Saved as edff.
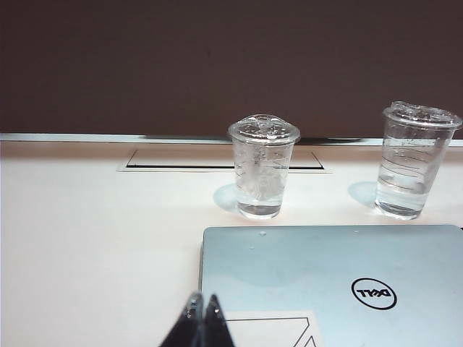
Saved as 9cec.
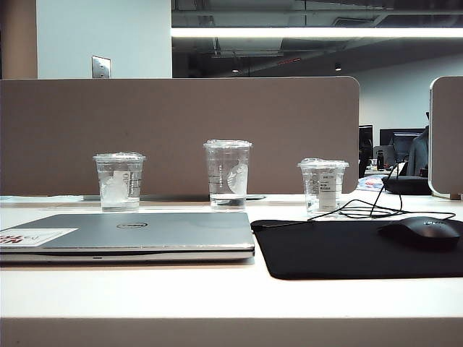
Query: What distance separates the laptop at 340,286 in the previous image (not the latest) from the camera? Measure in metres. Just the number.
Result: 0.320
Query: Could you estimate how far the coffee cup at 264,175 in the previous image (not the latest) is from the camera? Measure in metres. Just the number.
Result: 0.425
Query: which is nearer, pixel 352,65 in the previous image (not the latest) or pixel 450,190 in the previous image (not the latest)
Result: pixel 450,190 in the previous image (not the latest)
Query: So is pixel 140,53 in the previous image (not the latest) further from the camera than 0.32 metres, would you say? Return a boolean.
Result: True
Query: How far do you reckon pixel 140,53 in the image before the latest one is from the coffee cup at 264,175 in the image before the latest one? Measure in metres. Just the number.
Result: 0.392
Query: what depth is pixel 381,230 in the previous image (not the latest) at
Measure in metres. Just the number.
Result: 0.412
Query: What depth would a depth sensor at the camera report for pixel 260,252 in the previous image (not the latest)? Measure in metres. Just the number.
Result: 0.362
